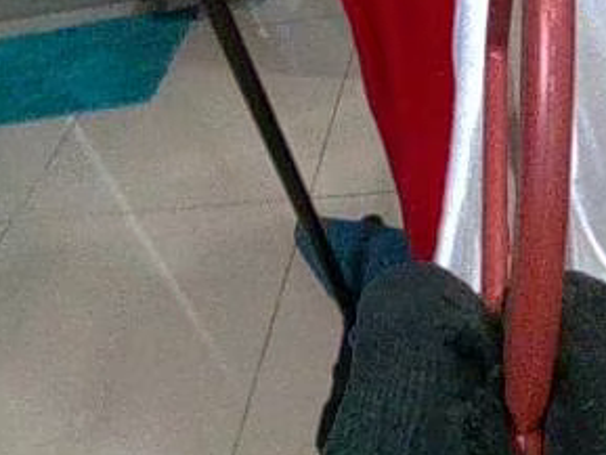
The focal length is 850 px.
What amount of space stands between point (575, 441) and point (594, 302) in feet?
0.060

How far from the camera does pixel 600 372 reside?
6.8cm

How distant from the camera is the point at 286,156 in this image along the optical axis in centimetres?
90.3

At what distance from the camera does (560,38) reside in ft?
0.226

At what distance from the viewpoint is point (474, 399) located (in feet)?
0.214

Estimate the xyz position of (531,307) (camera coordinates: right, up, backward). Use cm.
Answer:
(1.9, -0.7, -6.8)

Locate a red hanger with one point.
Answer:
[539,59]

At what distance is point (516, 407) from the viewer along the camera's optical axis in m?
0.068

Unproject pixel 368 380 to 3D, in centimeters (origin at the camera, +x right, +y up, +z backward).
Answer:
(0.6, -1.3, -7.0)

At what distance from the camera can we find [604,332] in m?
0.072

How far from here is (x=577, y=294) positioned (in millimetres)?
79

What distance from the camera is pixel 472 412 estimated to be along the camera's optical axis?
0.210ft
